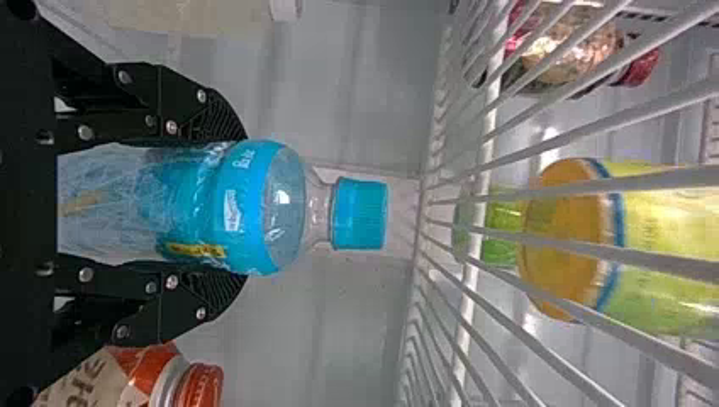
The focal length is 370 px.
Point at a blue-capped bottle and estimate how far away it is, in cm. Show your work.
Position in the image: (231, 207)
Opposite edges: (223, 144), (223, 267)
Apparent span = 267 - 144 = 123 px
Physical span ~ 5.1 cm
Depth = focal length * physical span / apparent span = 370 * 5.1 / 123 = 15.3 cm
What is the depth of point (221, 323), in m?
0.398
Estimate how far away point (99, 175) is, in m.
0.153
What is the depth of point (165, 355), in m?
0.240
